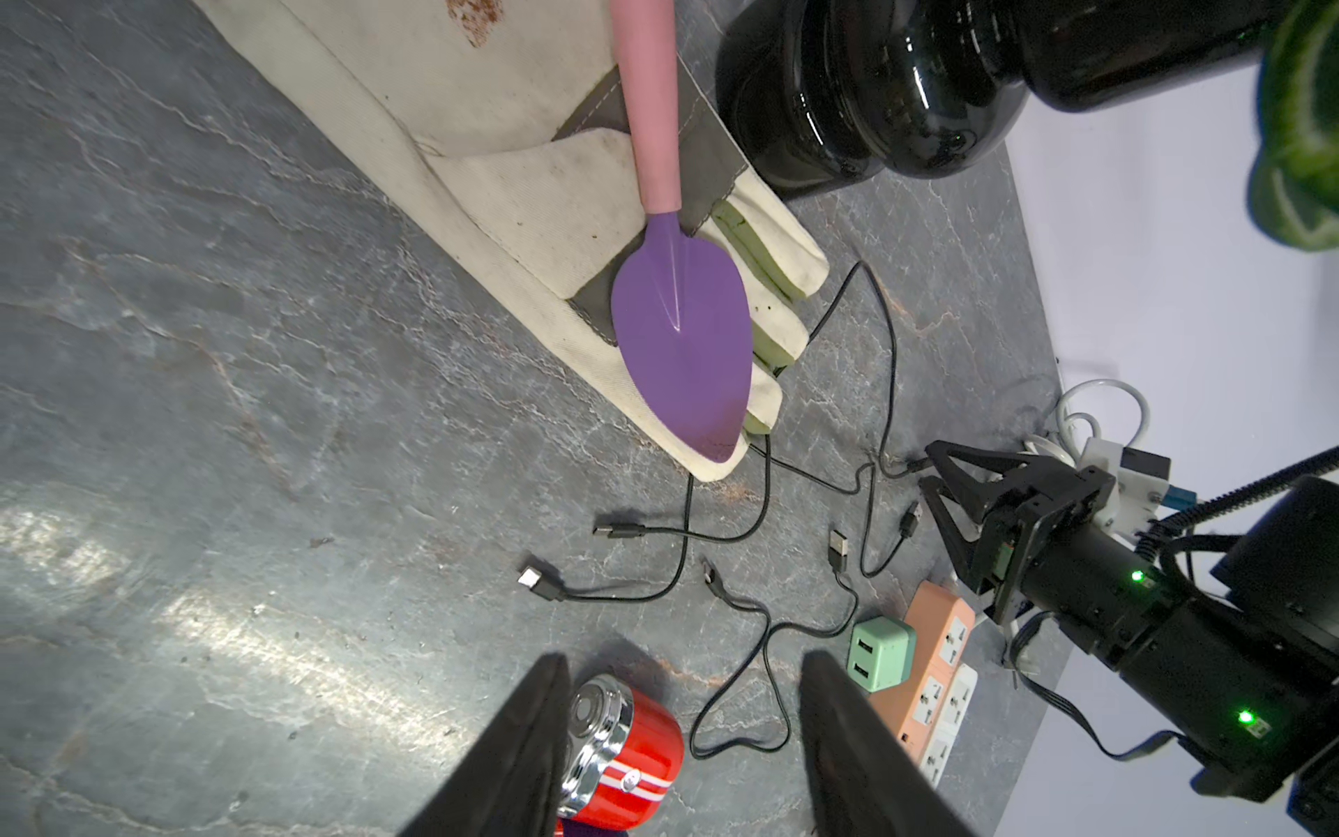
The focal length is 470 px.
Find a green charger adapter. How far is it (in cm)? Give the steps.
Position in the image: (881, 655)
Endpoints: (850, 650), (912, 660)
Size in pixels = √((912 - 850)² + (660 - 650)²) = 63 px
True size ≈ 4.8 cm
Distance from the camera = focal length × true size / size in pixels = 470 × 4.8 / 63 = 35.8 cm
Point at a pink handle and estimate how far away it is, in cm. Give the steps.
Position in the image: (653, 126)
Endpoints: (626, 107), (677, 103)
Size in pixels = √((677 - 626)² + (107 - 103)²) = 51 px
True size ≈ 2.1 cm
Distance from the camera = focal length × true size / size in pixels = 470 × 2.1 / 51 = 19.4 cm
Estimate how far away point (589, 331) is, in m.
0.213
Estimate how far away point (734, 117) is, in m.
0.230
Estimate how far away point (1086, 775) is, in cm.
62.2
